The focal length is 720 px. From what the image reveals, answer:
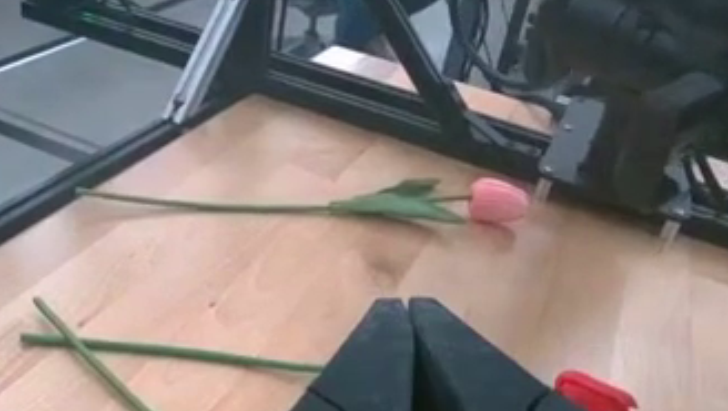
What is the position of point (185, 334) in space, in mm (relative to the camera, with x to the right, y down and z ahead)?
(-103, 74, 408)

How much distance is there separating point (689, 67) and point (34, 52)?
9.144ft

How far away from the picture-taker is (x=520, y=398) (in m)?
0.07

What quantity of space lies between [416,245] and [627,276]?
15.9cm

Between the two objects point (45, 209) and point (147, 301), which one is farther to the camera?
point (45, 209)

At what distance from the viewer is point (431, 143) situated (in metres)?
0.66

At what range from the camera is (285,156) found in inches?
24.05

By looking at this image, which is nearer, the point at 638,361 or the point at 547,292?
the point at 638,361

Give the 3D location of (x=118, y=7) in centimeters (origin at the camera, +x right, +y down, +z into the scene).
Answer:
(-26.5, -21.3, 77.1)

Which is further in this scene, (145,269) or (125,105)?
(125,105)

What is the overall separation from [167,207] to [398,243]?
16.9cm

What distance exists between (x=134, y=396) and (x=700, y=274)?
0.43 m

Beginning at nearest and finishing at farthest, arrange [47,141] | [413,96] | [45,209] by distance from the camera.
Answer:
[45,209]
[413,96]
[47,141]

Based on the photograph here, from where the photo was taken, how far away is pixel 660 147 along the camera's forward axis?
29.9cm

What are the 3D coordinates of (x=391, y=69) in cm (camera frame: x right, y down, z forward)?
(2.9, -14.6, 78.6)

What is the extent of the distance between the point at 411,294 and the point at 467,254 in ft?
0.24

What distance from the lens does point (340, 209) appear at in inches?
21.65

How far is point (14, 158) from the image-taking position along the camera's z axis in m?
2.03

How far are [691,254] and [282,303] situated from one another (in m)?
0.34

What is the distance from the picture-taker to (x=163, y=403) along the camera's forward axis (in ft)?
1.19

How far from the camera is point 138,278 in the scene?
1.448ft

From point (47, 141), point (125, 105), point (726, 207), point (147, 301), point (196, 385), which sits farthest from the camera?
point (125, 105)

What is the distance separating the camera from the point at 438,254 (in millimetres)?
523
